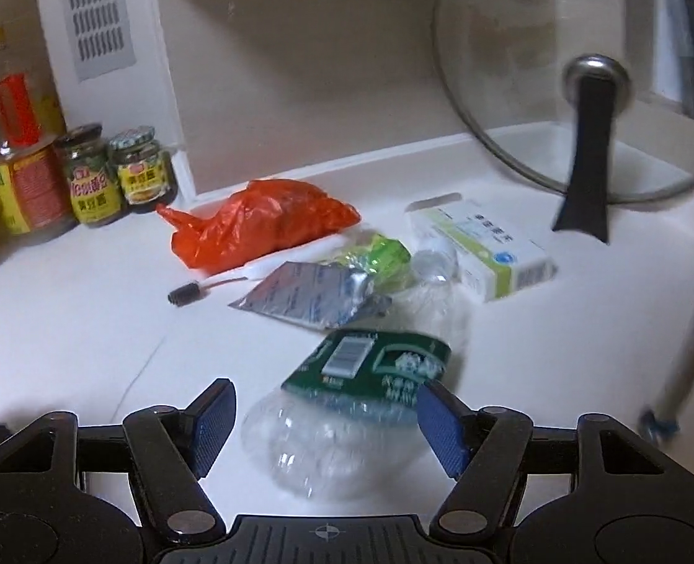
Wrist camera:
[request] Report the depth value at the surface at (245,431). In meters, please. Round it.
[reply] Looking through the camera, the surface at (245,431) is about 0.26 m away.
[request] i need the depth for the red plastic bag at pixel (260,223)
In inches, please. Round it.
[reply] Relative to the camera, the red plastic bag at pixel (260,223) sits at a depth of 15 in.
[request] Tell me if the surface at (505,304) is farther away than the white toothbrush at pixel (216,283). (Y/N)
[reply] N.
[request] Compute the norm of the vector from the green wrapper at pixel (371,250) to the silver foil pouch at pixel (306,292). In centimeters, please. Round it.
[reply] The vector from the green wrapper at pixel (371,250) to the silver foil pouch at pixel (306,292) has a length of 7 cm.
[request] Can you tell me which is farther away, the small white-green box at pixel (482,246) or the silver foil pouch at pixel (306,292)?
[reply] Given the small white-green box at pixel (482,246) and the silver foil pouch at pixel (306,292), the farther one from the lens is the small white-green box.
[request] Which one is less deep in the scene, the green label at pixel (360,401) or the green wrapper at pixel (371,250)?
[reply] Comparing the green label at pixel (360,401) with the green wrapper at pixel (371,250), the nearer to the camera is the green label.
